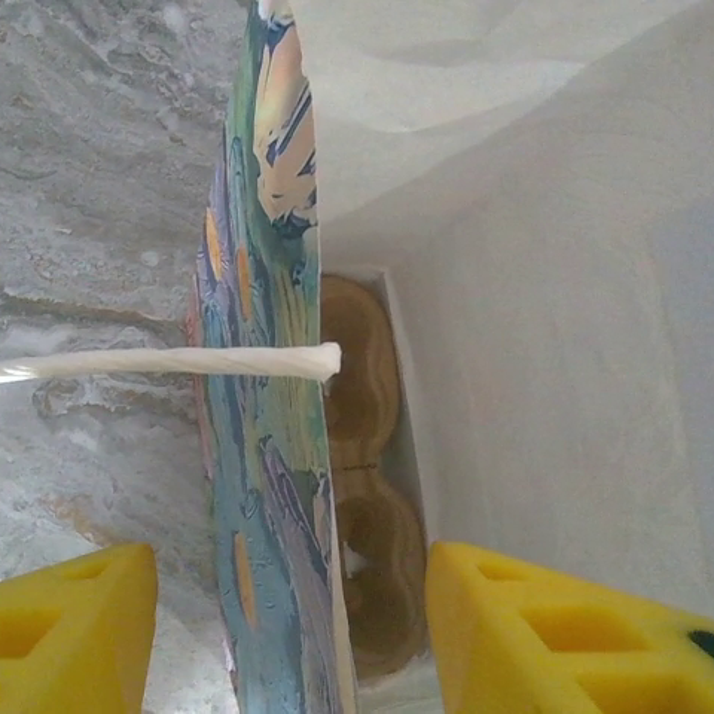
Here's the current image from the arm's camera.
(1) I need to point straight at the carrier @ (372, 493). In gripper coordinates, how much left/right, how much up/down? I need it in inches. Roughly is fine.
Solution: Right: 2 inches, down: 5 inches
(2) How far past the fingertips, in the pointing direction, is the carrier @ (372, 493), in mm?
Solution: ~192 millimetres
